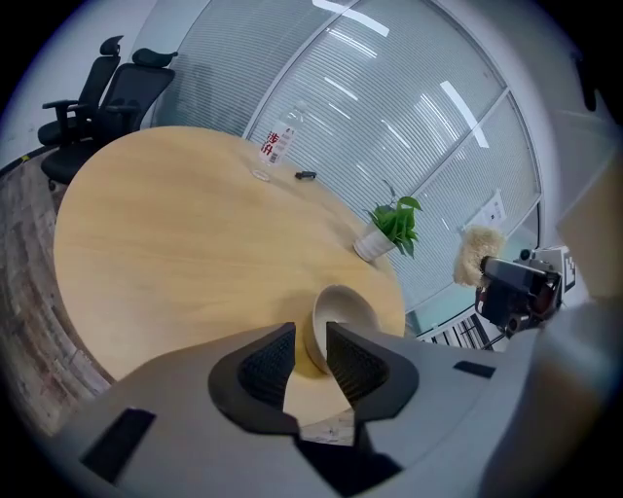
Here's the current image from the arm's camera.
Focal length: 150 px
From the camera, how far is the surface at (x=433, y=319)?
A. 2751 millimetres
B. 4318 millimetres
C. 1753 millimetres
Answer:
C
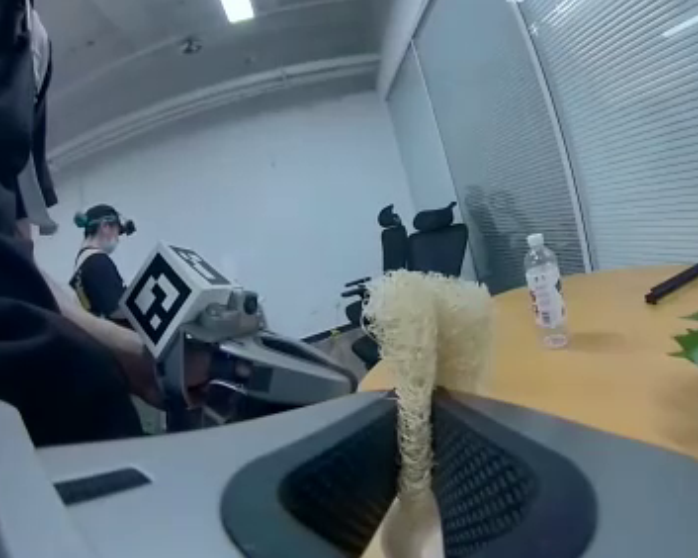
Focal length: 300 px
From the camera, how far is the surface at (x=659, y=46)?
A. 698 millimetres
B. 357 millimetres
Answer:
B
